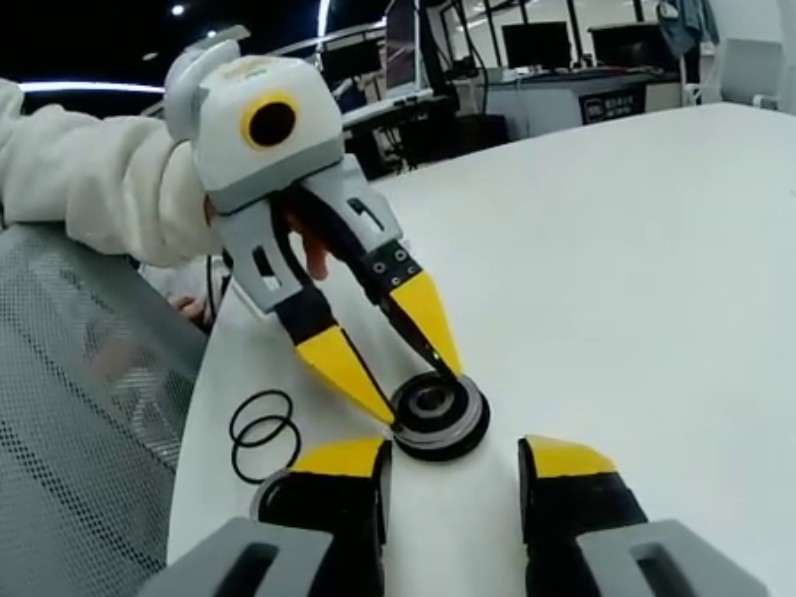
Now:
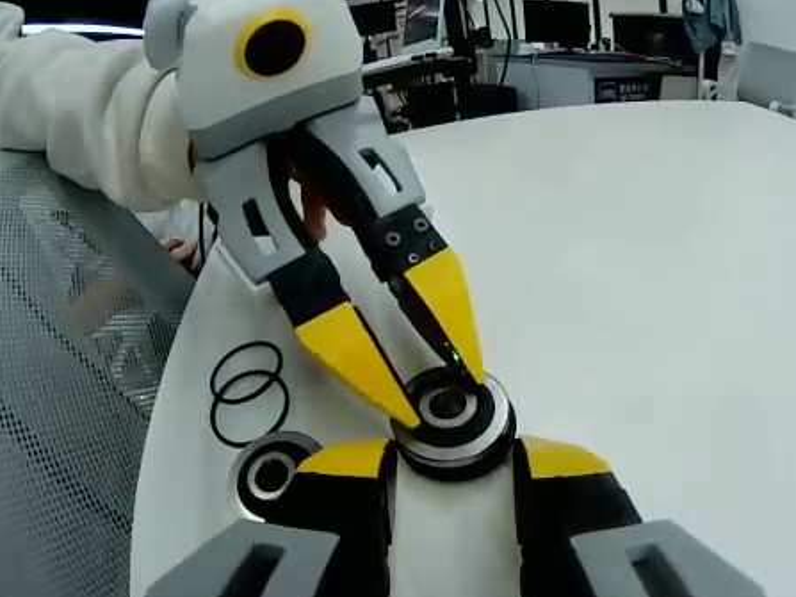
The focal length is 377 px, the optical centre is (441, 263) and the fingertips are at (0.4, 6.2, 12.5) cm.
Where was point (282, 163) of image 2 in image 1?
[282, 217]
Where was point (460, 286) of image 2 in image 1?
[435, 300]
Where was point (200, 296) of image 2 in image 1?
[214, 349]
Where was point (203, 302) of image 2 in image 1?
[218, 354]
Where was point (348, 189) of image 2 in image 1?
[340, 232]
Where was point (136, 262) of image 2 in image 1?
[149, 322]
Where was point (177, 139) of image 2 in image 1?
[194, 197]
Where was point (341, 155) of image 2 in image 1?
[332, 205]
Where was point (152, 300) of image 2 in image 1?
[167, 356]
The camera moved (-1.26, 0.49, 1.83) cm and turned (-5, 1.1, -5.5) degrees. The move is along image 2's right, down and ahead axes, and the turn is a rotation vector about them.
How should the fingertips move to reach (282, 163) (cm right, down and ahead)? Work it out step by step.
Match in image 1: (282, 217)
Lens distortion: too large to triangulate
Depth ~ 15.6 cm
Right of the camera ~ -7.2 cm
Down from the camera ~ -4.6 cm
Offset = (right, down, depth) - fingertips = (-7.2, -4.6, 15.6) - (0.4, 6.2, 12.5) = (-7.6, -10.8, 3.1) cm
Would the fingertips close on that exact spot? no
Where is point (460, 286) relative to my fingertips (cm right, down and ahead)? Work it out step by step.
Match in image 1: (435, 300)
Lens distortion: small
Corrected for the turn = (435, 300) rotated by (5, -1.1, 5.5) degrees = (426, 266)
Shift in x = 426 - 460 = -34 px
Pixels from centre = 426 - 441 = -15 px
Depth = (focal length * move right - pixels from centre * move ahead) / shift = (377 * (-1.26) - (-15) * 1.83) / (-34) = (-475.02 - (-27.45)) / (-34) = -447.57 / (-34) = 13.2 cm
Right of the camera = (x - centre x) * depth / focal length = (460 - 441) * 13.2 / 377 = 0.7 cm
Down from the camera = (y - centre y) * depth / focal length = (286 - 263) * 13.2 / 377 = 0.8 cm
Offset = (right, down, depth) - fingertips = (0.7, 0.8, 13.2) - (0.4, 6.2, 12.5) = (0.3, -5.4, 0.7) cm
Would the fingertips close on that exact spot? no
